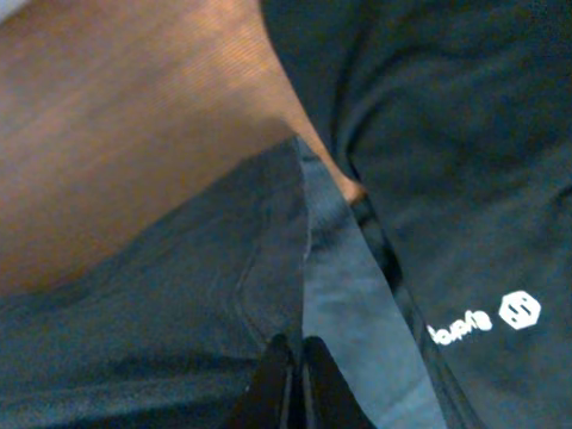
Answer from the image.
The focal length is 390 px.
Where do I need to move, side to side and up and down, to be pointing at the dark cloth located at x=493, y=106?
To face the dark cloth located at x=493, y=106 head-on, the hand should translate 122mm to the right and 32mm up.
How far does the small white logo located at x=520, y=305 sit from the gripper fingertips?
Straight-line range from the fingertips to the small white logo located at x=520, y=305: 216mm.
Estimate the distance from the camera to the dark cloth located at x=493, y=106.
Relative to the camera, the dark cloth located at x=493, y=106 sits at a depth of 239mm.
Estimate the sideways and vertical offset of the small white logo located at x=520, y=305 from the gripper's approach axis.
In the gripper's frame, pointing the fingers straight at the small white logo located at x=520, y=305 calls for a shift of 146mm to the right and 88mm down.
